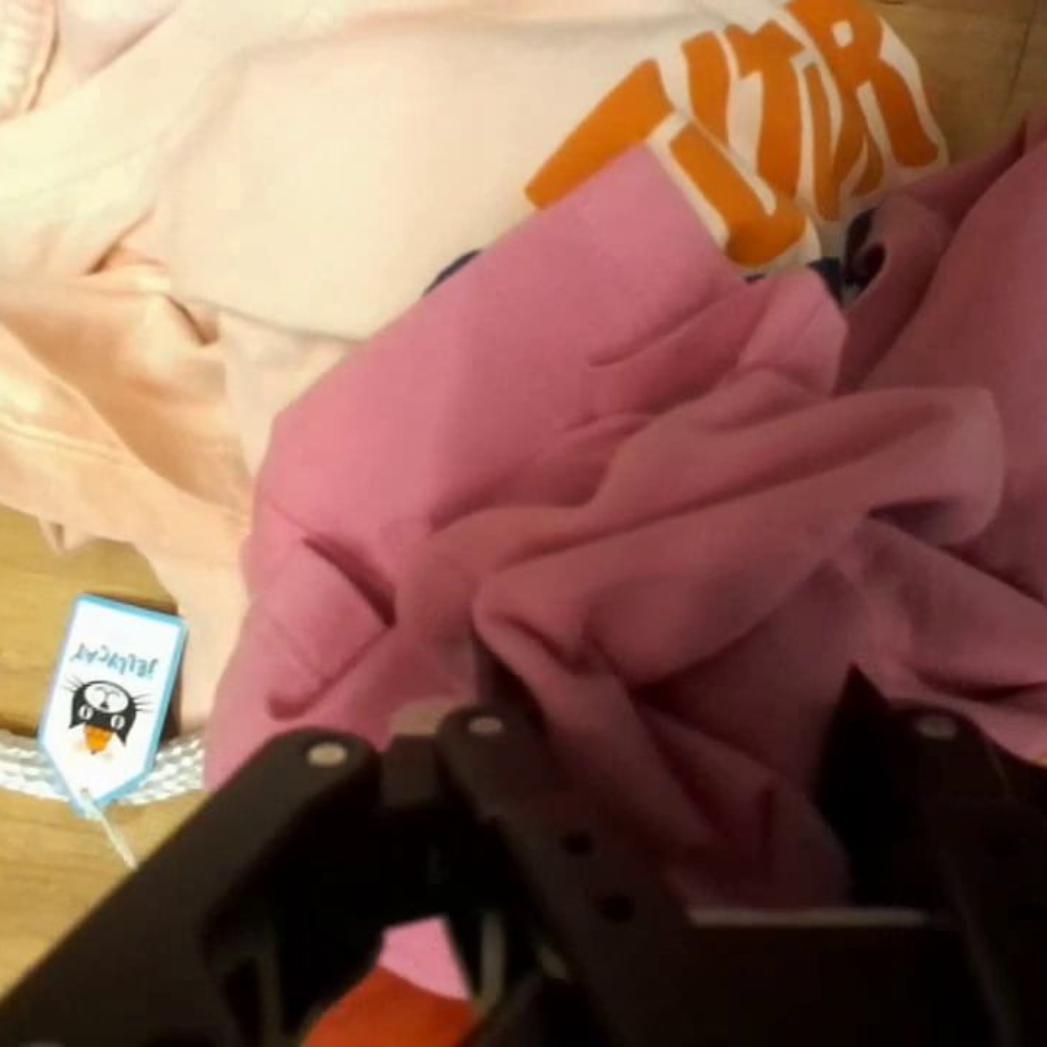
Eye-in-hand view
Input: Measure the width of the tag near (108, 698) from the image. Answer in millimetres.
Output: Roughly 33 mm.
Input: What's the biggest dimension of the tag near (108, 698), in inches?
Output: Roughly 2.2 in.
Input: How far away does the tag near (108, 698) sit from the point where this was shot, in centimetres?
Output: Roughly 27.4 cm.
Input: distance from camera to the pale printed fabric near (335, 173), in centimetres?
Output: Roughly 19.2 cm.
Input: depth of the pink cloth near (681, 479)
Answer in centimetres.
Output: Roughly 13.7 cm.
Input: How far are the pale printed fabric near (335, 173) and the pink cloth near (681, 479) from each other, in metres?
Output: Roughly 0.094 m.
